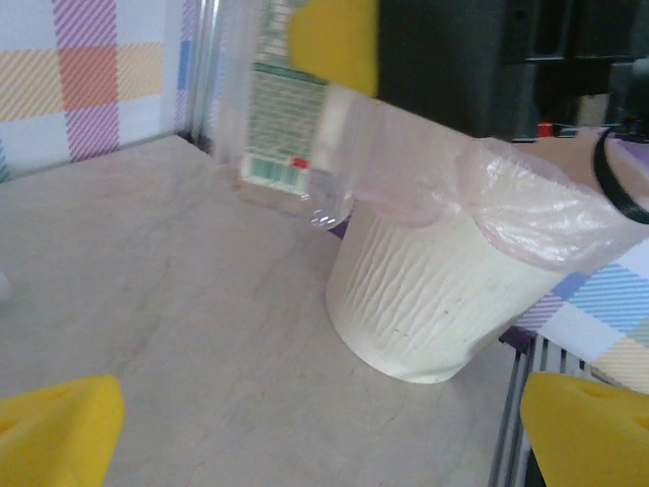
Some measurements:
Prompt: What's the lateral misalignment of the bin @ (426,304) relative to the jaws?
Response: 10.7 centimetres to the right.

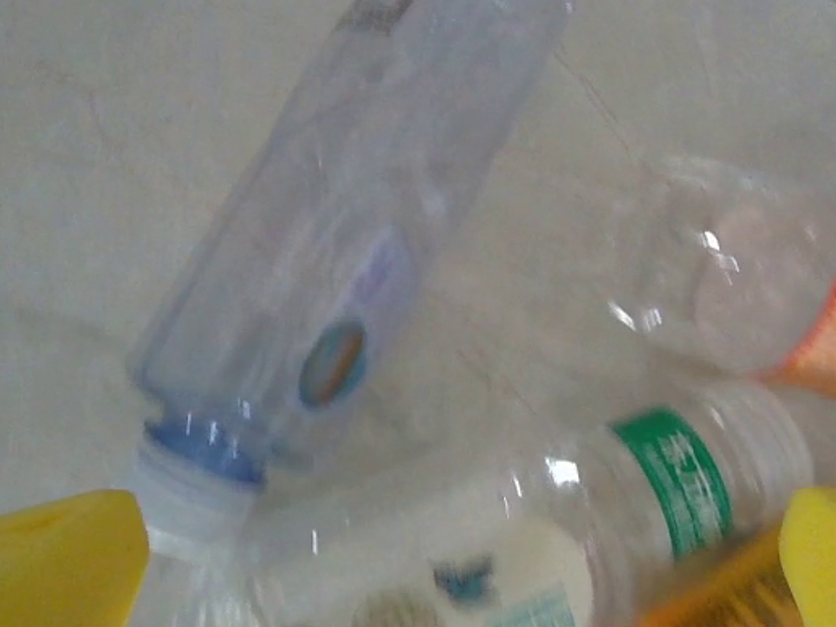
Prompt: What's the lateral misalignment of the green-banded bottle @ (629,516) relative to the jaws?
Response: 4.2 centimetres to the right.

